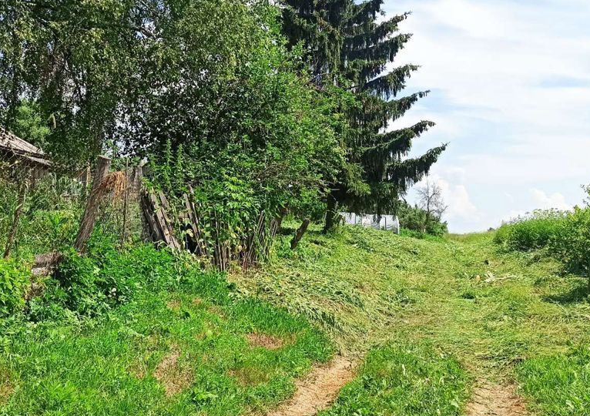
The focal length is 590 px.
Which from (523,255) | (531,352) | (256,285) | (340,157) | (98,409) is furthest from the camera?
(523,255)

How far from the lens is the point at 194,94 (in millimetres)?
14268

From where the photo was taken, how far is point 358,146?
2424 cm

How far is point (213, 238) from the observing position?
11004 millimetres

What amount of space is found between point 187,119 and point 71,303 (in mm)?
7763

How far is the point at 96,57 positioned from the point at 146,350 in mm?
9393

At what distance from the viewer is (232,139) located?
13.6 meters

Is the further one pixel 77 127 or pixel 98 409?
pixel 77 127

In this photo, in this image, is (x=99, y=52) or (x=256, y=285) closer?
(x=256, y=285)

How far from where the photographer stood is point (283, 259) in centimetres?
1396

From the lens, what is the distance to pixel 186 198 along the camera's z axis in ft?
35.3

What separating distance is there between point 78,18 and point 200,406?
11.1m

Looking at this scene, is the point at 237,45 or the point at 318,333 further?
the point at 237,45

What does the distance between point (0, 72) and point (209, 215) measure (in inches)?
277

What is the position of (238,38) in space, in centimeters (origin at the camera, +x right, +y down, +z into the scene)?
(-141, -418, 1427)

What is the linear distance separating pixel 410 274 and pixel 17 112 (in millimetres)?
11826

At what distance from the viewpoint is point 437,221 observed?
42752mm

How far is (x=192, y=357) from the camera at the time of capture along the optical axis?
6.74m

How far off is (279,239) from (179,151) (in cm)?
483

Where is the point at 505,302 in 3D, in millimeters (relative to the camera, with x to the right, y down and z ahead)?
(4439, 1983, 12725)

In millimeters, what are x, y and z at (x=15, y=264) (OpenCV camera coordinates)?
(-3250, 657, 6683)

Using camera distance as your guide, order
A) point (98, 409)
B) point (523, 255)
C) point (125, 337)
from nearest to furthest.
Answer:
point (98, 409)
point (125, 337)
point (523, 255)

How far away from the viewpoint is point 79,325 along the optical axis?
22.2 ft
